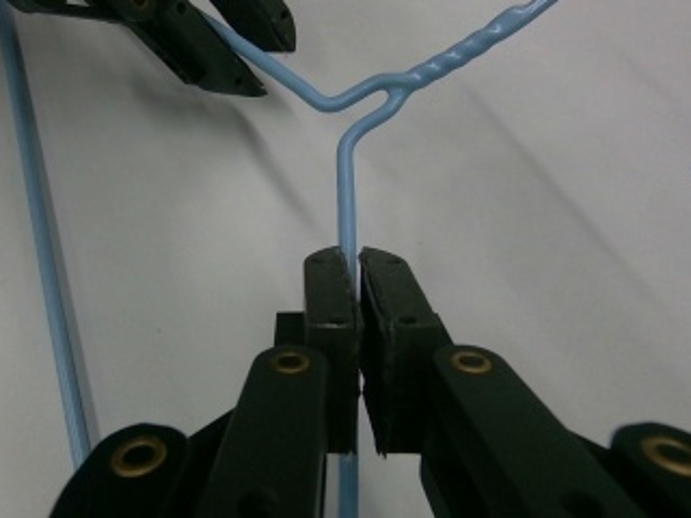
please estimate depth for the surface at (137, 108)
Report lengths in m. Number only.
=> 0.167
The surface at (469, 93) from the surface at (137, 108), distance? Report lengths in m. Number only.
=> 0.124
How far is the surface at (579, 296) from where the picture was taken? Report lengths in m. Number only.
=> 0.151
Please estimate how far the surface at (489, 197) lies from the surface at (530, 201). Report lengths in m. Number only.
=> 0.014
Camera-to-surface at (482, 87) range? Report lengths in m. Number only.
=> 0.183
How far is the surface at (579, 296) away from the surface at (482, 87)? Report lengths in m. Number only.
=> 0.086
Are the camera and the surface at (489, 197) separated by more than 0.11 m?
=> yes
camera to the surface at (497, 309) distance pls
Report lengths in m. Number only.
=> 0.147
